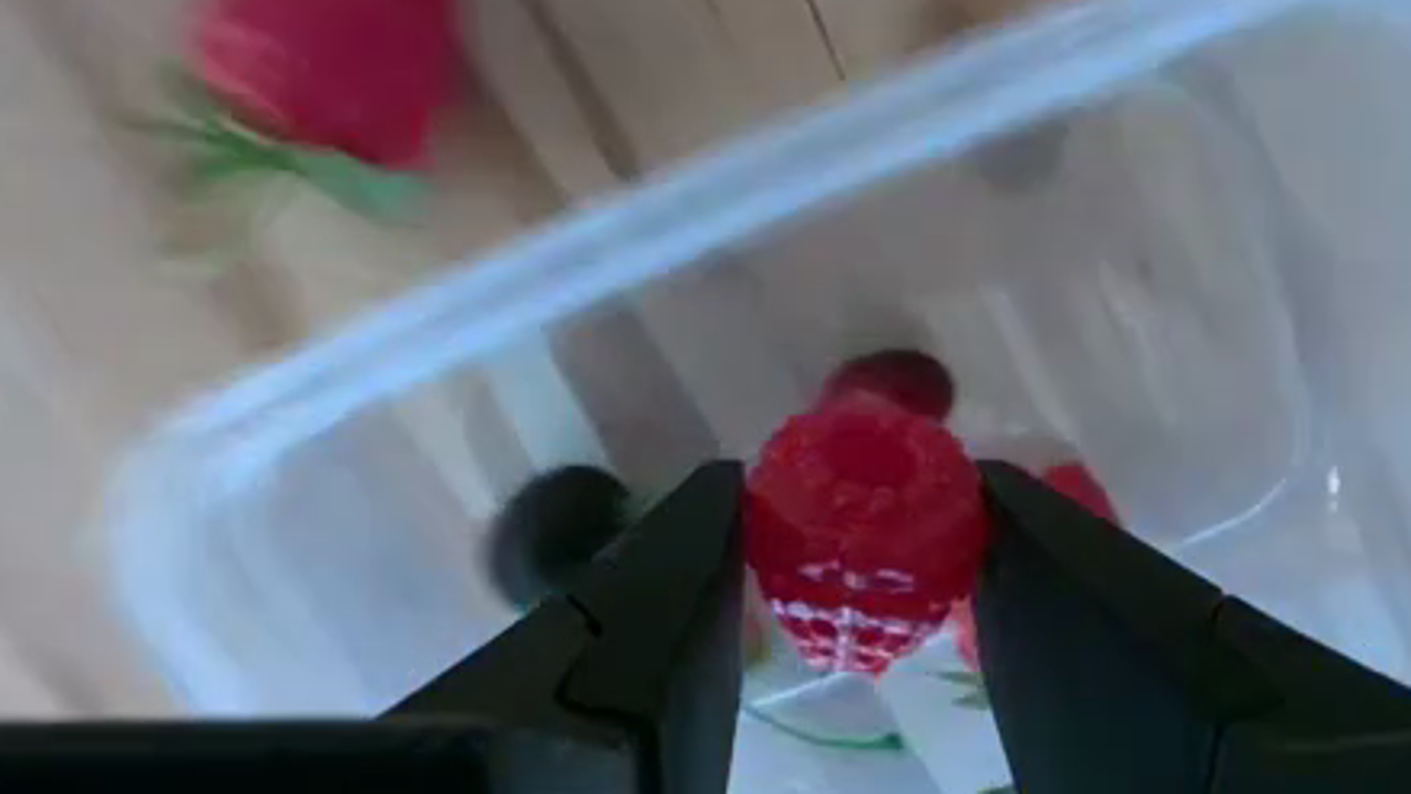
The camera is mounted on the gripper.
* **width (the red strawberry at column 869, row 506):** 2 cm.
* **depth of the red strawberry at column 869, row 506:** 9 cm.
